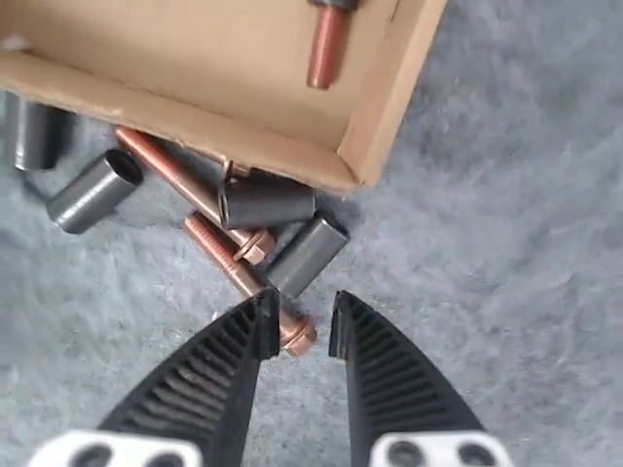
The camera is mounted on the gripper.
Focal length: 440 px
> Which is further off, the spot at pixel 99,47 or the spot at pixel 499,337?
the spot at pixel 499,337
> Which lies at a shorter distance from the camera: the spot at pixel 82,373 or the spot at pixel 46,109?
the spot at pixel 46,109
> At what distance from the camera does the sleeve seen at 307,255 appear?
roughly 0.172 m
> Work out how far the long bolt seen at 176,175 is from the camera's viewpoint.
roughly 0.172 m
